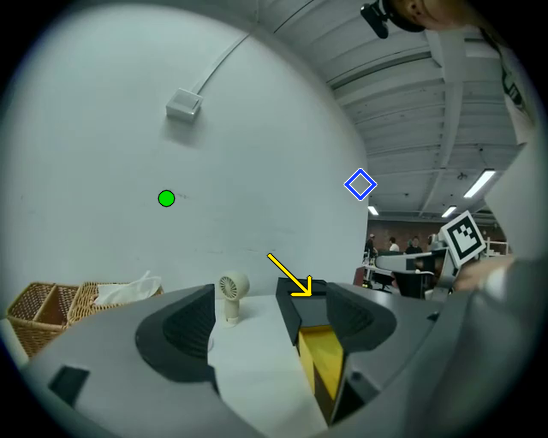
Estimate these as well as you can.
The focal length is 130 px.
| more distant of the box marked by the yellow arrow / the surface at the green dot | the box marked by the yellow arrow |
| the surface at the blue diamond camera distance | 132.7 centimeters |
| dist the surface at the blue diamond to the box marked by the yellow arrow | 146.0 centimeters |
